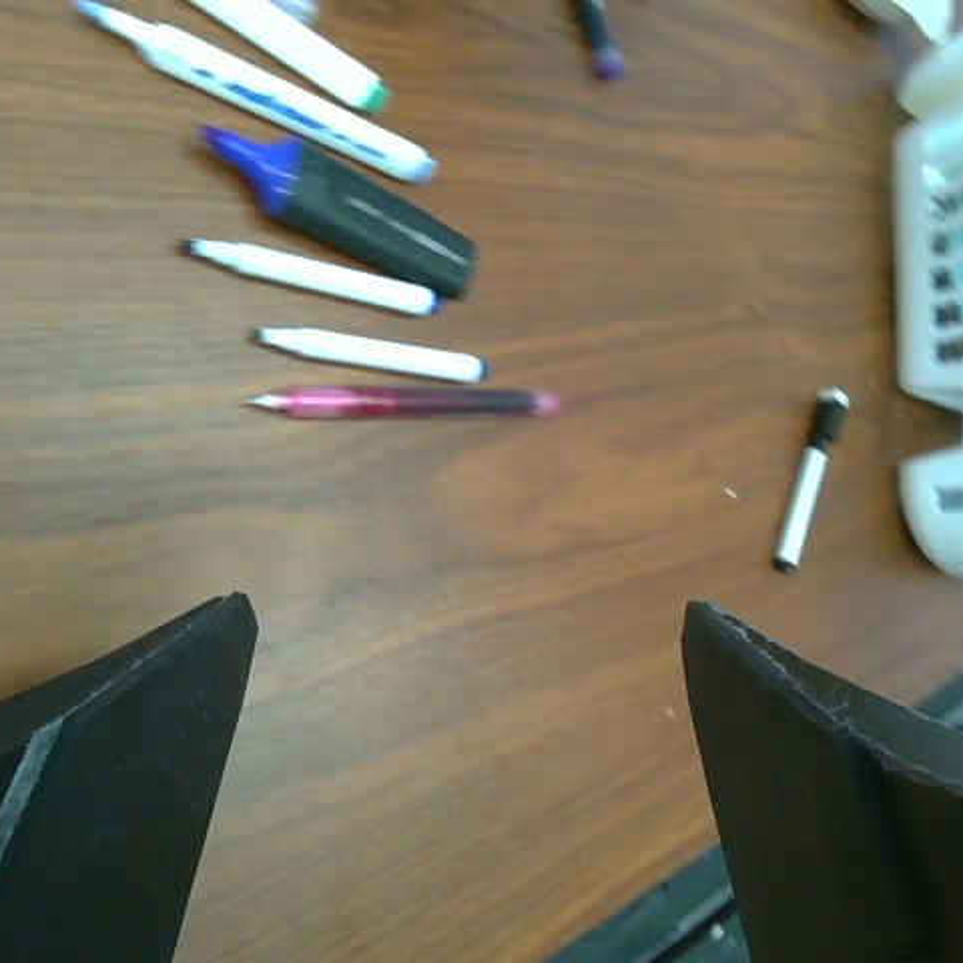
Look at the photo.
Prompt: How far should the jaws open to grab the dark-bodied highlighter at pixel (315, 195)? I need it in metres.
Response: That'd be about 0.026 m.

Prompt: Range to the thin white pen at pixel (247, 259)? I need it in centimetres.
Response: The depth is 23.8 cm.

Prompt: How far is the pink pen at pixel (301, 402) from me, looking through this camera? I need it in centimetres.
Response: It's roughly 24.7 cm from the lens.

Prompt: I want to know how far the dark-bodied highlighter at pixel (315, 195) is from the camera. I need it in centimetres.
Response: The camera is 24.3 cm from the dark-bodied highlighter at pixel (315, 195).

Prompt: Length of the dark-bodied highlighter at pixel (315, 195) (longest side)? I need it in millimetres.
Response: It measures roughly 97 mm.

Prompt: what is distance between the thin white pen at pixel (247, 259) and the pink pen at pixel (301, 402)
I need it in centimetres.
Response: I get 4.6 cm.

